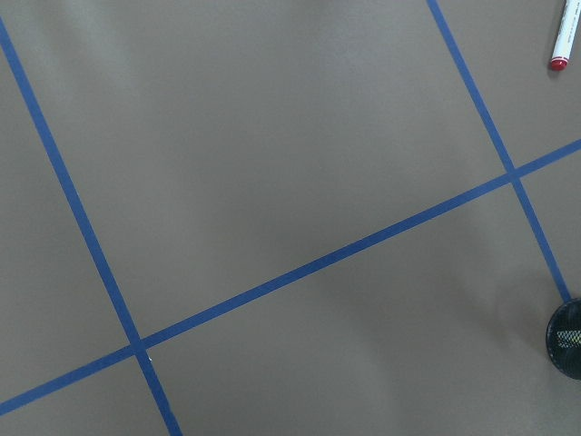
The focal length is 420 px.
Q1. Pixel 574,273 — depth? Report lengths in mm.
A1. approx. 430 millimetres

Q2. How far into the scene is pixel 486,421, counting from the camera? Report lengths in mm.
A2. approx. 413 millimetres

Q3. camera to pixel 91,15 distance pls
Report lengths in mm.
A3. approx. 396 millimetres

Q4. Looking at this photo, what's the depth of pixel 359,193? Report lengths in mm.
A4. approx. 413 millimetres

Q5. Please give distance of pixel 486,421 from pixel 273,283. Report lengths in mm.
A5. approx. 250 millimetres

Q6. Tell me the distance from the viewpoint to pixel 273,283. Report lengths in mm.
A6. approx. 401 millimetres

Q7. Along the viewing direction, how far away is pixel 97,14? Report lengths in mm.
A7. approx. 396 millimetres

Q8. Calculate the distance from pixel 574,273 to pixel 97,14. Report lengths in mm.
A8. approx. 535 millimetres

